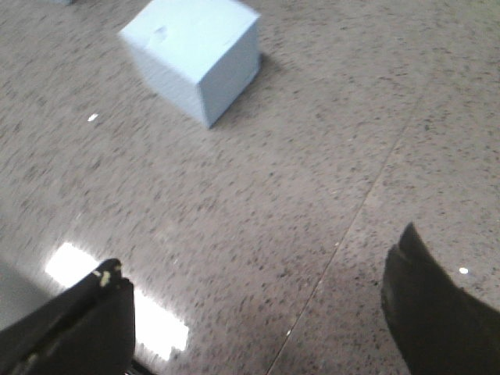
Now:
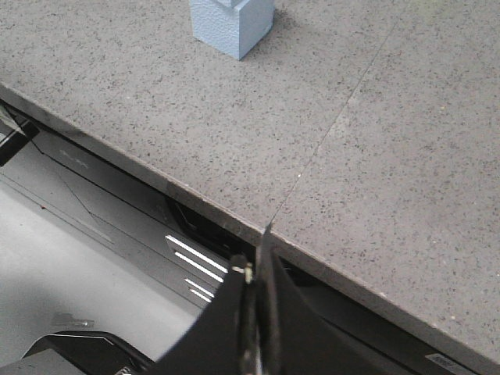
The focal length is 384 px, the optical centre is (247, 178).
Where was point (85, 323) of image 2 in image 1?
hidden
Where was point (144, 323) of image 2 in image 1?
hidden
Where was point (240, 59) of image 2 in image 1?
[212, 128]
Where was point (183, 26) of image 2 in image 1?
[131, 72]
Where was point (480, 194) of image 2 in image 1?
out of view
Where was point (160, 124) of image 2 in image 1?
[95, 241]
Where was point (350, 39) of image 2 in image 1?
[373, 91]
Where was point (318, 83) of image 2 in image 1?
[323, 170]
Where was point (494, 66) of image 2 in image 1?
out of view
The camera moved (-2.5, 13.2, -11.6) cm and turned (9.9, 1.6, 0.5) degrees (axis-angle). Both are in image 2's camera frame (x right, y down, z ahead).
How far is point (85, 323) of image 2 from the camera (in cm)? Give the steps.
Match in image 1: hidden, so can't triangulate
Depth ≈ 112.1 cm
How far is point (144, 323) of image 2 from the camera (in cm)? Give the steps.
Match in image 1: hidden, so can't triangulate
Depth ≈ 112.3 cm
